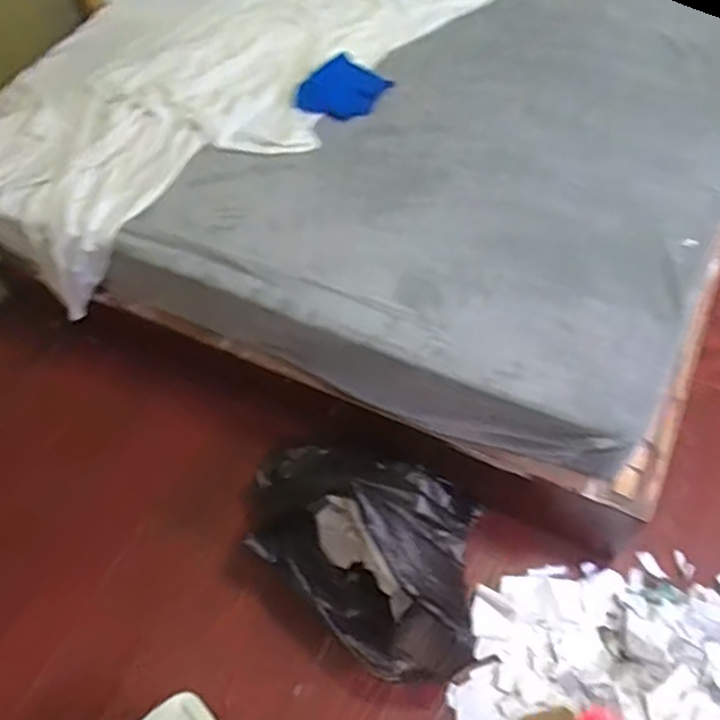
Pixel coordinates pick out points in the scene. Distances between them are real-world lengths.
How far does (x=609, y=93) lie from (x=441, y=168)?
1.454ft

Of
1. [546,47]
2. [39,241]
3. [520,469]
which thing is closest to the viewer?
[520,469]

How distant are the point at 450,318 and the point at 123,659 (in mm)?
883

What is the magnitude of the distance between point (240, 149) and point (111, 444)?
2.425 feet

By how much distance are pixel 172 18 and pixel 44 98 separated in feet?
1.326

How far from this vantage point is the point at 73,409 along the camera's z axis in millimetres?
1682

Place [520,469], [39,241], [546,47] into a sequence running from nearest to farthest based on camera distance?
[520,469] → [39,241] → [546,47]

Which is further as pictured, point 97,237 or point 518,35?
point 518,35

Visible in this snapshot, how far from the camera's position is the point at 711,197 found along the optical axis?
130.9cm

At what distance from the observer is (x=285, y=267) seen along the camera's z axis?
1.297 meters

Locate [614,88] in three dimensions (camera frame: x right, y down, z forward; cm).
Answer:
(56.3, -60.1, 155.1)

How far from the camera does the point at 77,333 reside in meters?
1.760

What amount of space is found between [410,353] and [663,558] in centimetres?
68.6

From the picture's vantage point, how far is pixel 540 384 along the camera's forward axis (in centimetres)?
112.5

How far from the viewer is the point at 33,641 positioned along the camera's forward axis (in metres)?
1.369

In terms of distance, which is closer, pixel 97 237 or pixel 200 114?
pixel 97 237

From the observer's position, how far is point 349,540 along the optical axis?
133.1cm

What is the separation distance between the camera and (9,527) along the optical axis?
1.537 meters

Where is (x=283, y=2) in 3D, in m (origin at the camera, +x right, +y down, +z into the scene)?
(-0.195, -0.907, 1.782)

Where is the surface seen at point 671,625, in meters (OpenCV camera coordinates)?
(0.575, 0.489, 1.296)

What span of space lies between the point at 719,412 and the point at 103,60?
64.99 inches

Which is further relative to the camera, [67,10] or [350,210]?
[67,10]

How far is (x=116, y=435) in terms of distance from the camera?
1.644 metres
